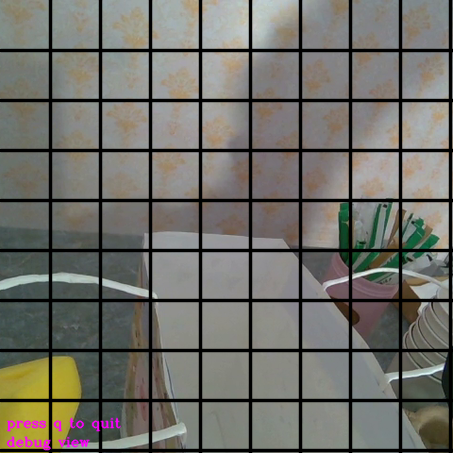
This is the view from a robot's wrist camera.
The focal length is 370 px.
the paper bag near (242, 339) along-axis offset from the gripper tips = 21.3 centimeters.
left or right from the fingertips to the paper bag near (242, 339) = Left.
